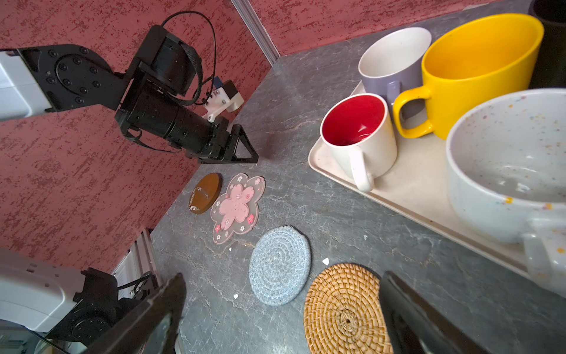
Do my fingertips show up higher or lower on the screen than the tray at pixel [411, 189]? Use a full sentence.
The fingertips are lower in the photo.
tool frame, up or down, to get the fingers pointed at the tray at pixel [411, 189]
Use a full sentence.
For pointing at the tray at pixel [411, 189], the required vertical shift in the gripper frame is down.
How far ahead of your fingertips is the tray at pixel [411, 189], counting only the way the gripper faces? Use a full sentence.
To be level with the tray at pixel [411, 189], the gripper must still advance 148 millimeters.
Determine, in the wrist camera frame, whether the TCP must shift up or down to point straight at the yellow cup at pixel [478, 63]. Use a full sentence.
In the gripper's camera frame, the direction toward the yellow cup at pixel [478, 63] is up.
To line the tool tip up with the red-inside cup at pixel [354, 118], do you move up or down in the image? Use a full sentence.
Pointing the TCP at the red-inside cup at pixel [354, 118] means moving it in the image up.
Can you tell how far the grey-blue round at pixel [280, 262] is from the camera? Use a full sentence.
The grey-blue round at pixel [280, 262] appears at a camera distance of 296 millimeters.
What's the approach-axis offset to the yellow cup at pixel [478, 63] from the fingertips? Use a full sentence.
The approach depth from the fingertips to the yellow cup at pixel [478, 63] is about 186 millimeters.
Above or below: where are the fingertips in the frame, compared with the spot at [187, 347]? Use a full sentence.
The fingertips appear above the spot at [187, 347] in the frame.
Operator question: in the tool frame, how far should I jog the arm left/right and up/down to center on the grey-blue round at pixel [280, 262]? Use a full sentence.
The in-plane displacement from the gripper axis to the grey-blue round at pixel [280, 262] amounts to 4 millimeters right and 159 millimeters down.
